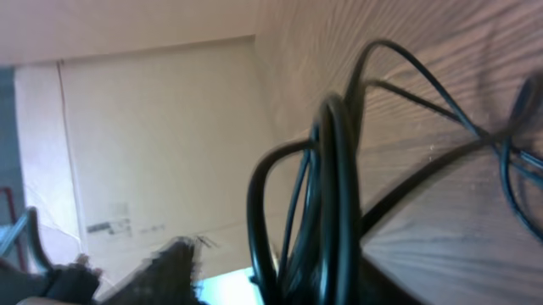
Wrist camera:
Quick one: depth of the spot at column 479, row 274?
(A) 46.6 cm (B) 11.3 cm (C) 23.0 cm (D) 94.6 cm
C
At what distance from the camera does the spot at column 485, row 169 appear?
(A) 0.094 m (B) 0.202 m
B
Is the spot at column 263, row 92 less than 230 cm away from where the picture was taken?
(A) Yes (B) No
A
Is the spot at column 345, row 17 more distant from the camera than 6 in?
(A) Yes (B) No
A
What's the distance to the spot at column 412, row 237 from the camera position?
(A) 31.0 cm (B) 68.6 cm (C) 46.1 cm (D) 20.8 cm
A
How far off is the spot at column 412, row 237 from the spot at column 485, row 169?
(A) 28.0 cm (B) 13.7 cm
B
